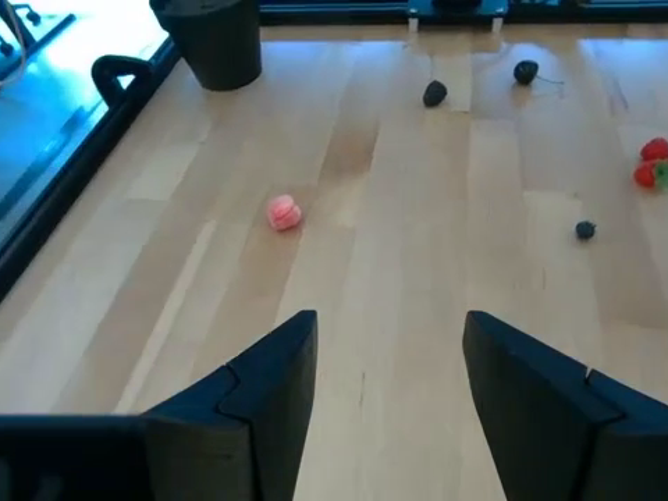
Query: Distance of pixel (2, 142) from camera < 5000 mm? (yes/no)
Result: Yes.
Query: How far off is pixel (64, 56) from pixel (422, 99)?
Result: Close to 2788 mm.
Query: What is the distance between the camera and pixel (646, 227)?
Result: That's 357 mm.
Query: Estimate the camera's range to pixel (422, 99).
Result: 500 mm or so.
Query: distance camera pixel (322, 292)
Result: Approximately 358 mm.
